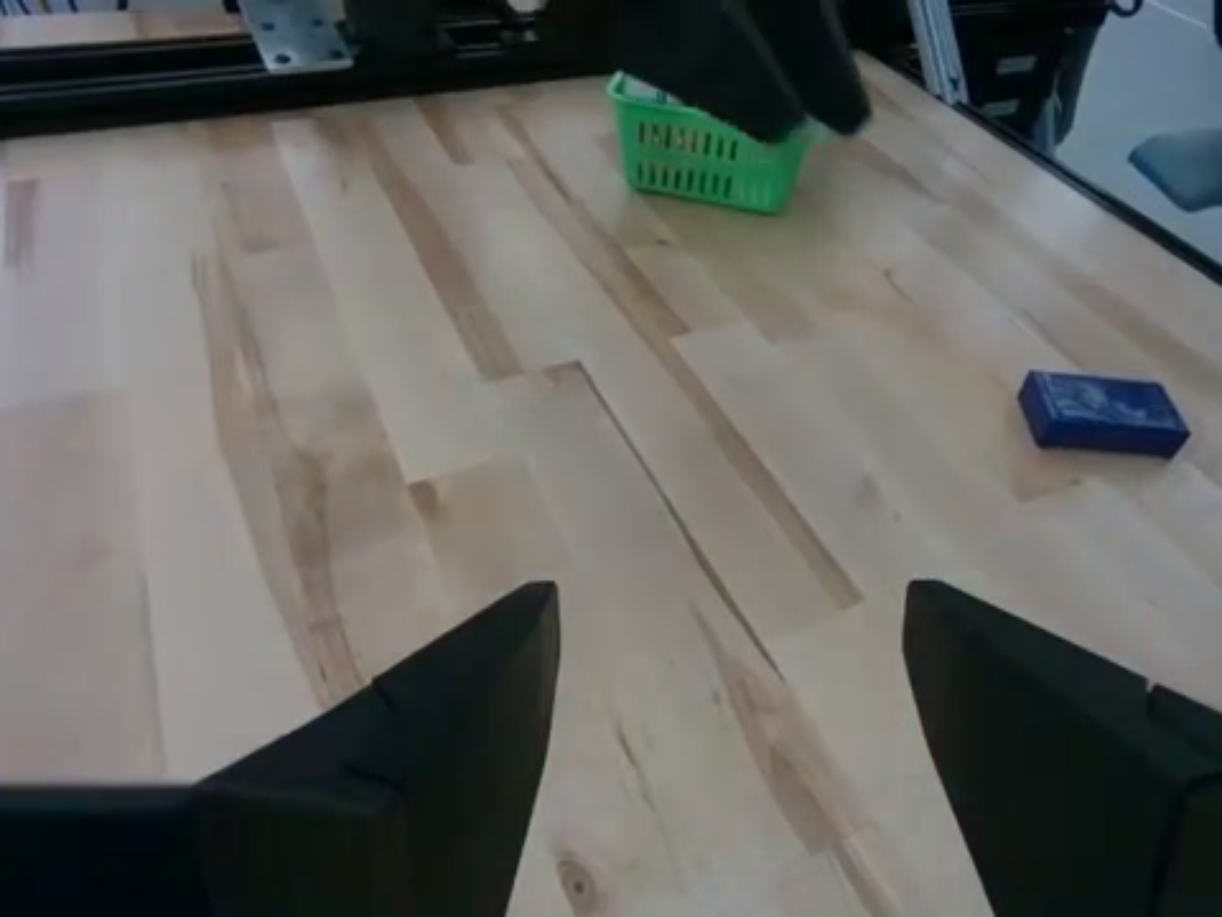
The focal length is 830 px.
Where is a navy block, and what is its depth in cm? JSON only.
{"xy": [1106, 411], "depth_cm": 34.7}
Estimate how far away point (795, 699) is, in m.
0.261
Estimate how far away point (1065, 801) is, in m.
0.071
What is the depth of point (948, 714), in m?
0.093
